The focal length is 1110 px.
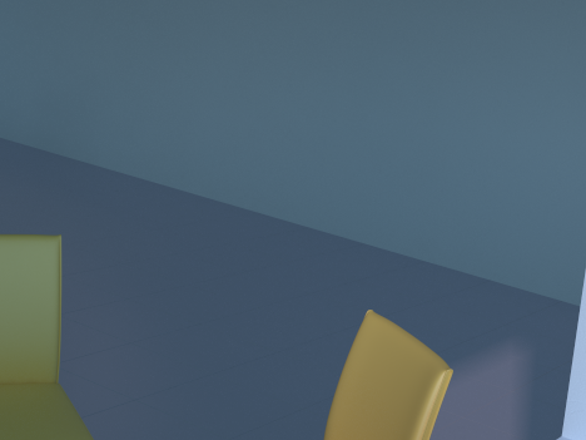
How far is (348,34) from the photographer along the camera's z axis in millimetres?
5821

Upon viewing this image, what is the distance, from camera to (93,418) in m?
3.39

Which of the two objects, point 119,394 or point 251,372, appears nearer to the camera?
point 119,394

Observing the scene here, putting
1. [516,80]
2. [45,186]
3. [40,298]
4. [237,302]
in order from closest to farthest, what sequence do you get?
[40,298] → [237,302] → [516,80] → [45,186]

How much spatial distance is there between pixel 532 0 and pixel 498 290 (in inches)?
54.7

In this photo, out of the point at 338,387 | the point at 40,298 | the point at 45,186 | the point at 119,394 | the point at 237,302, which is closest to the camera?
the point at 338,387

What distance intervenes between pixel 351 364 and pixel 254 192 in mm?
4146

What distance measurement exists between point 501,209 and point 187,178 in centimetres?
217

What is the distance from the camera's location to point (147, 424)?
338 centimetres

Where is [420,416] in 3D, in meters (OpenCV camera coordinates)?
(0.23, 0.35, 1.99)

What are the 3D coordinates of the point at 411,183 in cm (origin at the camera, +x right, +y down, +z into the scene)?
(61, -19, 565)

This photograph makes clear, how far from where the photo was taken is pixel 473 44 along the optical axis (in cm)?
537

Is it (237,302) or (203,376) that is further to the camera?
(237,302)

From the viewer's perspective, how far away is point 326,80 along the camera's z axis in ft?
19.5

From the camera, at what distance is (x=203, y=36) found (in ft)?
21.4

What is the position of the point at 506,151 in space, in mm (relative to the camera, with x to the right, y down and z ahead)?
(1024, -329, 5266)

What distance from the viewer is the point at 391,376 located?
2.14 metres

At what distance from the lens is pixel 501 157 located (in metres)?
5.29

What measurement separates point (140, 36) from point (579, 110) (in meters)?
2.98

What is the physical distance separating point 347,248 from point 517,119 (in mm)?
1132

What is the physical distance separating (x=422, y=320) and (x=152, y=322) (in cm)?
113

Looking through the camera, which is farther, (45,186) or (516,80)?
(45,186)

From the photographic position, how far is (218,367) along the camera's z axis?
389 centimetres
